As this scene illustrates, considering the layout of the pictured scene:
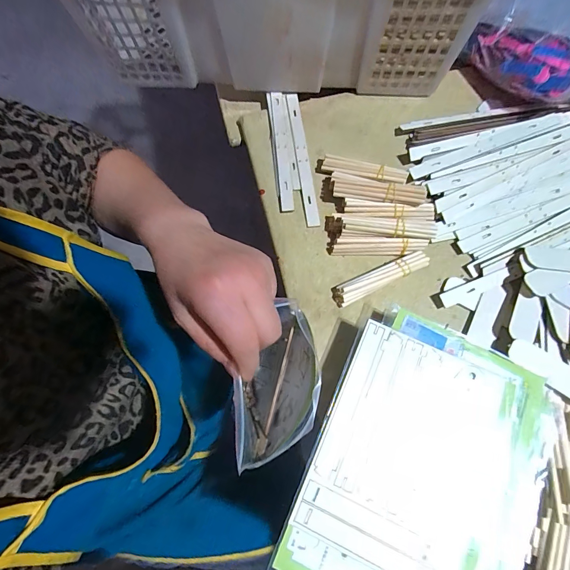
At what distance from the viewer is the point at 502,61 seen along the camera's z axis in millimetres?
425

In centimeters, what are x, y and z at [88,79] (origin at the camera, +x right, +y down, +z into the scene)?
(-25.5, -26.6, 44.2)

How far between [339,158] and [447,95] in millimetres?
179

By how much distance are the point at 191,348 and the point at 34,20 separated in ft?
1.418

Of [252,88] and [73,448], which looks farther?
[252,88]

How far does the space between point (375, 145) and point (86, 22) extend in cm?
35.8

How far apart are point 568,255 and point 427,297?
163 mm

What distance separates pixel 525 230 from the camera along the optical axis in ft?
1.264

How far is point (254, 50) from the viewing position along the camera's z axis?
1.268ft

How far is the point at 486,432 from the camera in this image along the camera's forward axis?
29.7cm

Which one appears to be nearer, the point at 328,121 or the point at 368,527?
the point at 368,527

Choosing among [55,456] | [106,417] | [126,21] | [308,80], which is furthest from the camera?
[308,80]

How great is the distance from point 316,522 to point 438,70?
1.661 ft

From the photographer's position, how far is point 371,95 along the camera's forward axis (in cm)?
46.4

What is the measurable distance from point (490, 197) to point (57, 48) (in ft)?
1.773

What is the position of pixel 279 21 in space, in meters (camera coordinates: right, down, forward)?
(-0.006, -0.273, 0.353)

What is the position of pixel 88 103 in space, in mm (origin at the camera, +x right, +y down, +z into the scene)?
(-268, -248, 467)

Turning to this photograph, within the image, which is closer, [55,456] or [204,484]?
[55,456]

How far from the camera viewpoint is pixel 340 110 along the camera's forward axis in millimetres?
449

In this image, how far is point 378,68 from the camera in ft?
1.389

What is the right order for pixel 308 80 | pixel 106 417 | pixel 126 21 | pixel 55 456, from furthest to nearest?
pixel 308 80
pixel 126 21
pixel 106 417
pixel 55 456

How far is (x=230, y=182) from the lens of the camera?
0.493m

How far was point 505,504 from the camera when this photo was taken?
28.4 centimetres
